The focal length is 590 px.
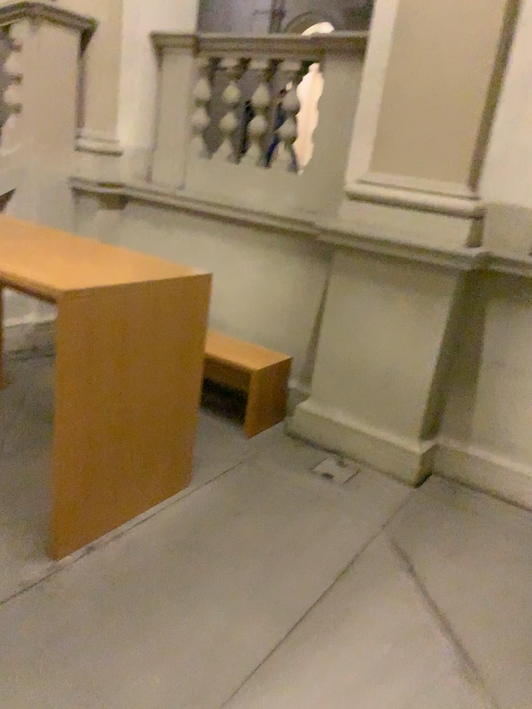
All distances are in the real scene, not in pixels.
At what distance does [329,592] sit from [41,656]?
1082 mm

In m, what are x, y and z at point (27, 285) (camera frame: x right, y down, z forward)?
(-0.94, -0.24, 2.33)

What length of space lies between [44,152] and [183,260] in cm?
121

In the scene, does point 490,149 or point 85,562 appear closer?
point 85,562

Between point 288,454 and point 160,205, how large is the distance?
2.02 m

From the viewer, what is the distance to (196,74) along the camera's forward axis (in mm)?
4199

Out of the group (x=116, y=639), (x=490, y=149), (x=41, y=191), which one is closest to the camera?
(x=116, y=639)

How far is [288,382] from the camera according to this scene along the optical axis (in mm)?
3801

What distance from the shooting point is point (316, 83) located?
11.6ft

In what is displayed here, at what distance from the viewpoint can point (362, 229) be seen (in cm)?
315

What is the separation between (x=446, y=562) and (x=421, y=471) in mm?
682

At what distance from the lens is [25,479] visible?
287cm

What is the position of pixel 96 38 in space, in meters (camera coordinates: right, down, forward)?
(-1.15, -2.11, 4.05)

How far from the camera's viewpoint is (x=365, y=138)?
10.4 feet

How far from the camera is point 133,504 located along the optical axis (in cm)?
262

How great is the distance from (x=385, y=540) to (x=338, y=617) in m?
0.61

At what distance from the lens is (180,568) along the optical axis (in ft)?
7.79

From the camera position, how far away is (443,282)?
3.09 meters

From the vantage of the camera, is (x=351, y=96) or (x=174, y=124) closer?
(x=351, y=96)

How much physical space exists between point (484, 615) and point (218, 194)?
3062 mm

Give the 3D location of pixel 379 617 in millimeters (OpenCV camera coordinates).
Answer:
(440, 1040, 2262)

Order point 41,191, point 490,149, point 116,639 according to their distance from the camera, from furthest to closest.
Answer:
point 41,191, point 490,149, point 116,639

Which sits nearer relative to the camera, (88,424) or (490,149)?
(88,424)
